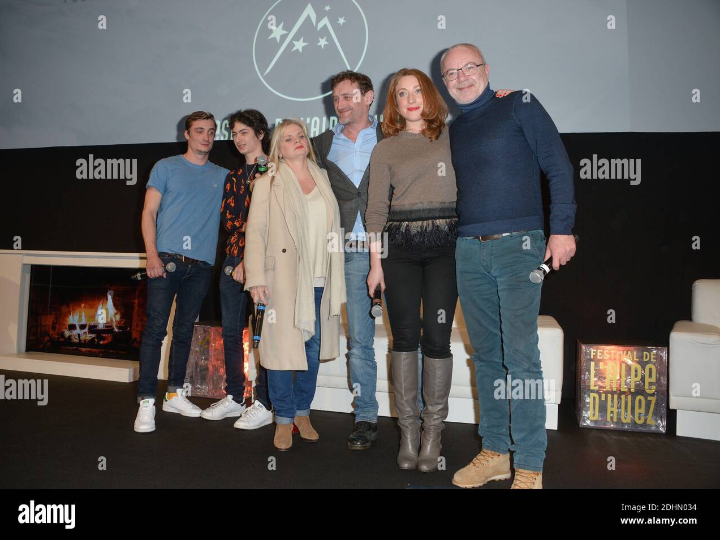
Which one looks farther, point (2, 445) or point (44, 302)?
point (44, 302)

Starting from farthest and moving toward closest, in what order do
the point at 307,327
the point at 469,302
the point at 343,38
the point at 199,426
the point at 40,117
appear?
the point at 40,117 > the point at 343,38 > the point at 199,426 > the point at 307,327 > the point at 469,302

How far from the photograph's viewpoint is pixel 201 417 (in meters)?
2.83

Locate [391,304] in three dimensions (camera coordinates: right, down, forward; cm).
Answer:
(12, 14, 203)

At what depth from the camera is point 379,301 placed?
7.18ft

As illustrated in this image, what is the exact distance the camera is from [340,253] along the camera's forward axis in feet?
7.78

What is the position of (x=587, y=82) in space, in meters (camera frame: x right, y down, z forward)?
(1.34, -1.10, 3.04)

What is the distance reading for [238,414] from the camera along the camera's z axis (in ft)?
9.36

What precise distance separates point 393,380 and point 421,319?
0.42m

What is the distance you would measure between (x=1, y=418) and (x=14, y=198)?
2732 millimetres

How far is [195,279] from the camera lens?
280cm

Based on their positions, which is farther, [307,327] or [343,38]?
[343,38]

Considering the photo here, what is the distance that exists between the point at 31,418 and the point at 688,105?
4079mm

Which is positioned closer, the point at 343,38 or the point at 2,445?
the point at 2,445

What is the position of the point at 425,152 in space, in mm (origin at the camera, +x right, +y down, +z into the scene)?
(252, -449, 1984)

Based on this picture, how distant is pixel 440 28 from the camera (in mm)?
3210

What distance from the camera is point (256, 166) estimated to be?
2644 millimetres

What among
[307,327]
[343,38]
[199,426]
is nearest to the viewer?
[307,327]

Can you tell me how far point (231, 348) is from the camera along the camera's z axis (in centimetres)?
279

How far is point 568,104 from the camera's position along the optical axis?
307 centimetres

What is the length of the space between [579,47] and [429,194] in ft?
5.87

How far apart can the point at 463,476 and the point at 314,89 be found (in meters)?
2.62

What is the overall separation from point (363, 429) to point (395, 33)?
2.42 meters
